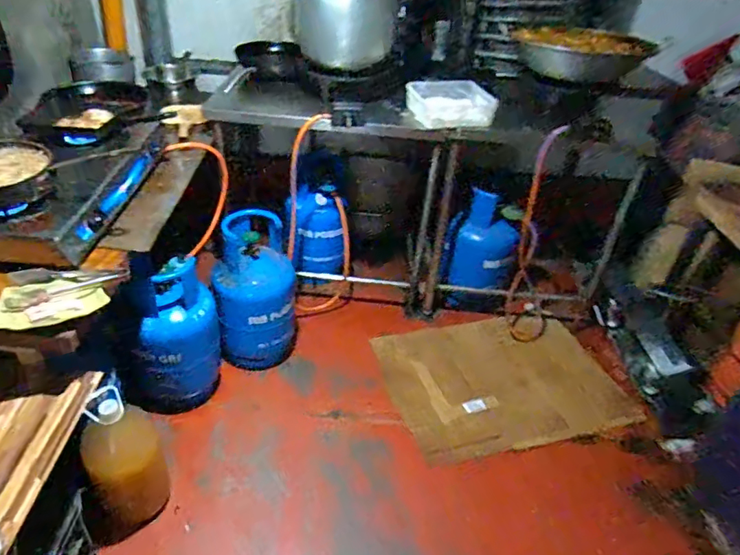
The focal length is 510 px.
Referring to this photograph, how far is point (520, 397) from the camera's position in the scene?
200.8 centimetres

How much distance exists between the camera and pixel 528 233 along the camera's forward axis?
197.8 centimetres

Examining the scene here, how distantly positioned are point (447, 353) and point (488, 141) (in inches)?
31.91

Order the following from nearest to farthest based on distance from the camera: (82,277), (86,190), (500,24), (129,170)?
(82,277)
(86,190)
(129,170)
(500,24)

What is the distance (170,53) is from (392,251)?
48.49 inches

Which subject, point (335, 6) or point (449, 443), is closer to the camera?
point (335, 6)

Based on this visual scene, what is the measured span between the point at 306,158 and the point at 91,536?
149.5 cm

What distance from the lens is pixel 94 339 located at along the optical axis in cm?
136.6

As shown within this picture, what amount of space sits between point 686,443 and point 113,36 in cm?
263.0

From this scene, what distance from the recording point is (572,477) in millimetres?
1671

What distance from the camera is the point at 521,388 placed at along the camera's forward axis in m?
2.018

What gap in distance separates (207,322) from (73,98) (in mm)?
893

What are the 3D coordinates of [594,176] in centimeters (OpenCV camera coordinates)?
(78.6, -35.5, 188.1)

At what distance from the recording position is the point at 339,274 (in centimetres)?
213.4

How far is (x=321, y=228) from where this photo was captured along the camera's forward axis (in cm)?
211.3

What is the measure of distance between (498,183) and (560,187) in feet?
0.935

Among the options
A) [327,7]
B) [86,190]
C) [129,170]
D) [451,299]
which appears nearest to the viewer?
[86,190]

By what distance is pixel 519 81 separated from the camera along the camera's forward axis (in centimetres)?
199.3

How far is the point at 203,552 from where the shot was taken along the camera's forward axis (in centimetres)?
137.8

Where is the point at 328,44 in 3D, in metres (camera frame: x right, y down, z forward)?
(-0.132, -0.730, 1.590)

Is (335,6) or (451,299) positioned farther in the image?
(451,299)

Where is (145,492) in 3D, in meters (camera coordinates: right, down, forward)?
(-0.638, 0.610, 1.392)
